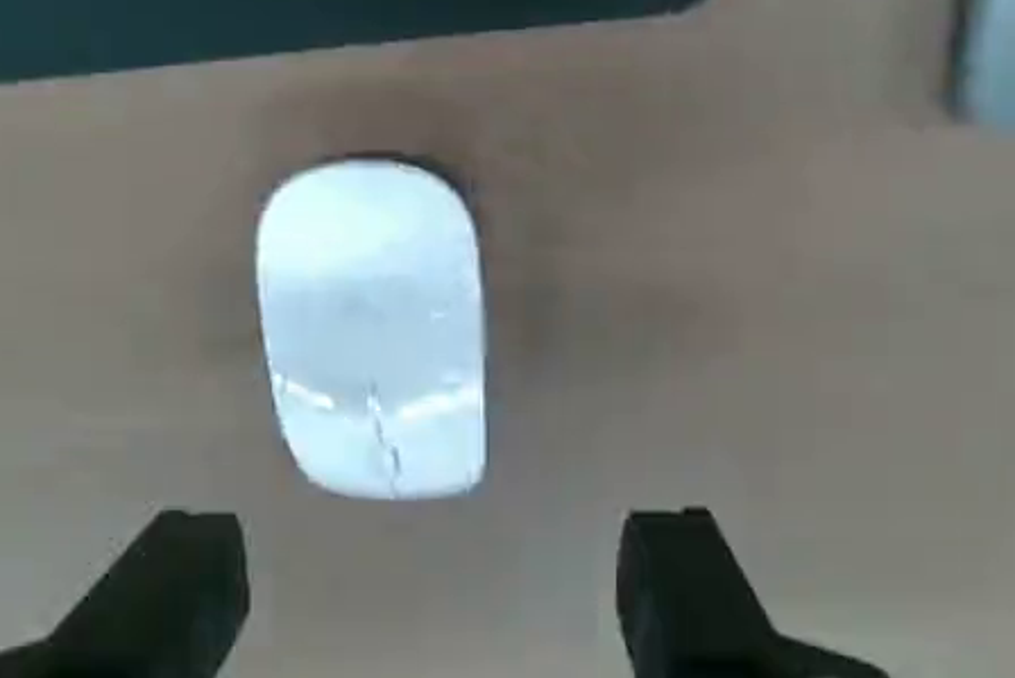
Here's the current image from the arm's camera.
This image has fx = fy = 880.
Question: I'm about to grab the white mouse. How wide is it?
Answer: About 0.057 m, judging by the image.

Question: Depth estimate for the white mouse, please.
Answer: Roughly 0.221 m.

